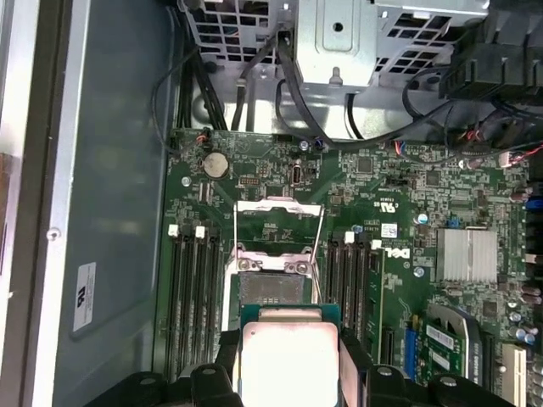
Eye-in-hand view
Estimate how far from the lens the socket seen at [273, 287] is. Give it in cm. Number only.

26.8

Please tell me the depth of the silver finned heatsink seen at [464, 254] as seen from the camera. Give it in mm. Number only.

266

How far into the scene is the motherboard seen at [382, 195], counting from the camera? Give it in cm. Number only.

27.9

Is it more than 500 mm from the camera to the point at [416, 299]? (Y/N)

N

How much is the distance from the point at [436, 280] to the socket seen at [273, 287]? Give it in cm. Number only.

13.4

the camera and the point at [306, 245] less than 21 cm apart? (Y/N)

N

